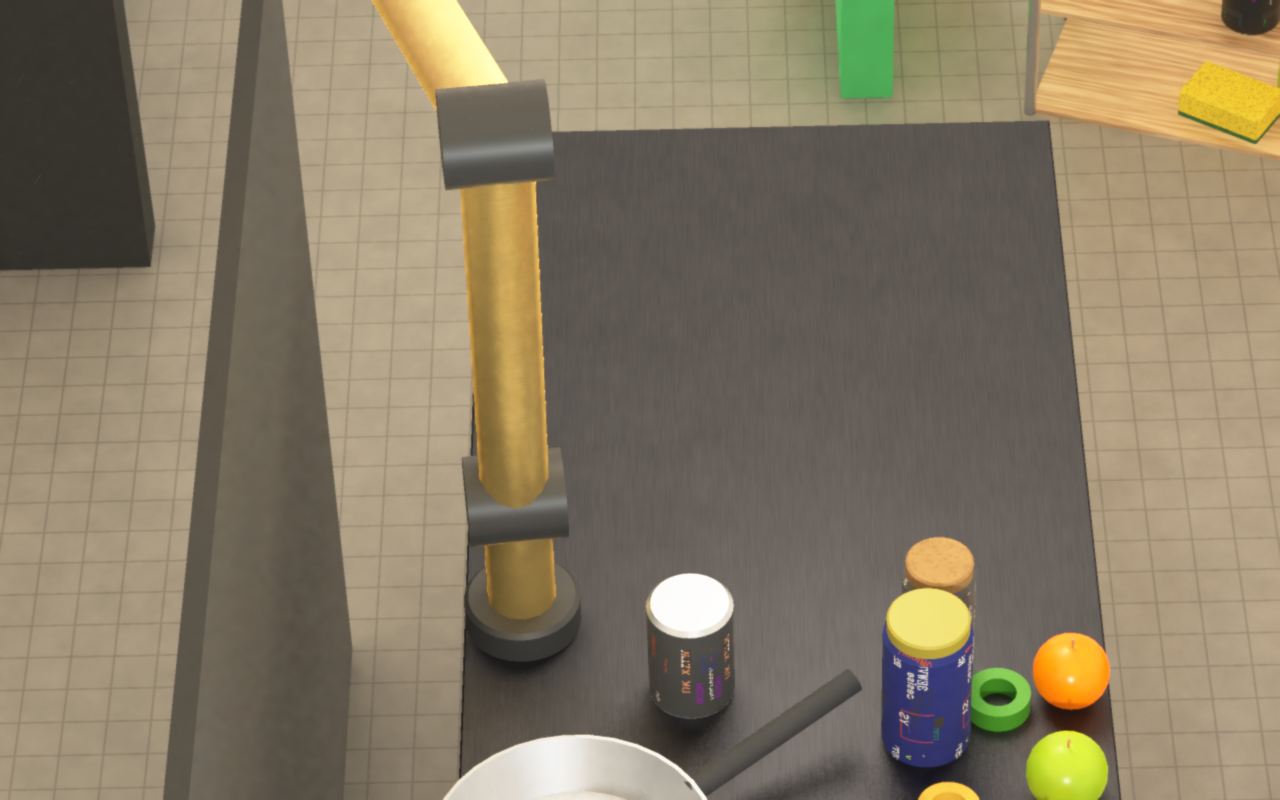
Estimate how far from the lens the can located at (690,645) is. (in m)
3.70 m.
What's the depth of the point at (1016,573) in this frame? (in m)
3.89 m.
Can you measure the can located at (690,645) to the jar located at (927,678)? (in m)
0.21 m.
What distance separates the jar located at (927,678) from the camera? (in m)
3.64 m.
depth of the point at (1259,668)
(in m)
4.81 m.
